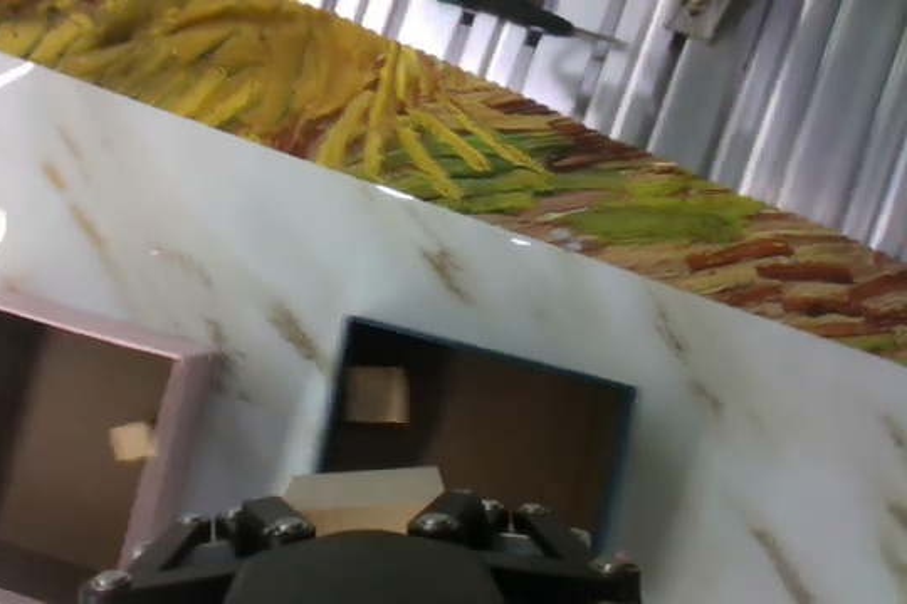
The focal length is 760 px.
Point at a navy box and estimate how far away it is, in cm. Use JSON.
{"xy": [516, 421], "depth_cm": 43.7}
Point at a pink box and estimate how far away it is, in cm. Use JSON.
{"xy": [5, 509], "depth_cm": 44.5}
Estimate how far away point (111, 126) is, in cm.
45.0
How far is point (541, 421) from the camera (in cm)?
43.7
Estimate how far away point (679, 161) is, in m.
0.44
